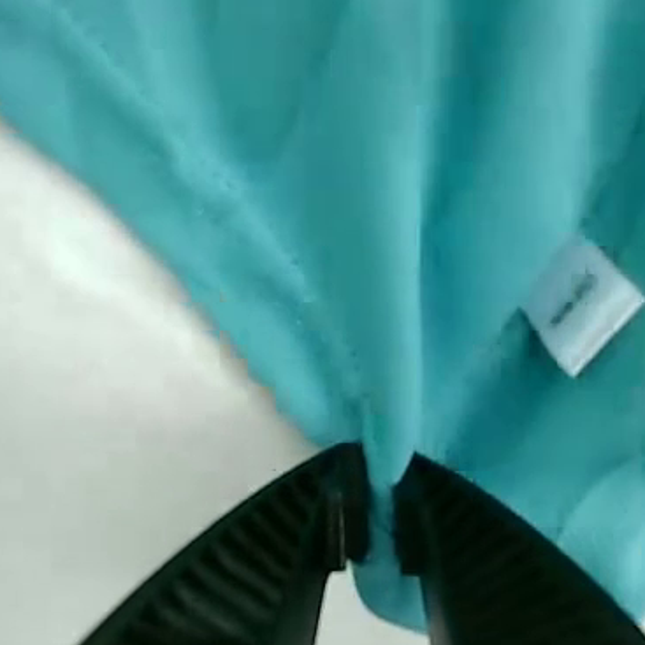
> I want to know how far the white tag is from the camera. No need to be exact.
129 mm
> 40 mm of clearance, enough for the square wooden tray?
not in view
